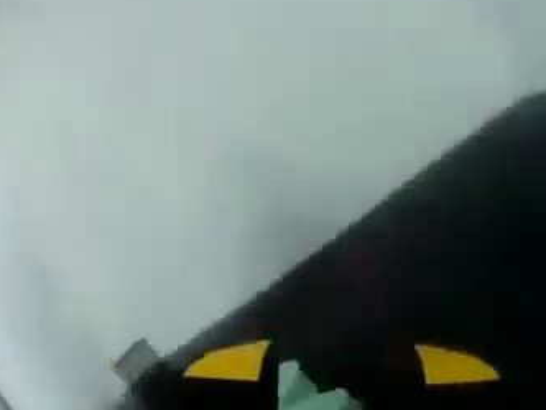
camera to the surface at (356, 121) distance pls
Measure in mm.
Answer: 575 millimeters or so.
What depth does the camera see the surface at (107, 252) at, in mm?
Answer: Somewhere near 819 millimeters.
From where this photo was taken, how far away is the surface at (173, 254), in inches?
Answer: Depth: 29.8 inches.
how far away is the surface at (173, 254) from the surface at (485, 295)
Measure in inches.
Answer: approx 26.8 inches
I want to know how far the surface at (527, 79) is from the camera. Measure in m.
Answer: It's about 0.437 meters away.
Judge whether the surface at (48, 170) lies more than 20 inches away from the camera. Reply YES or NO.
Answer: YES
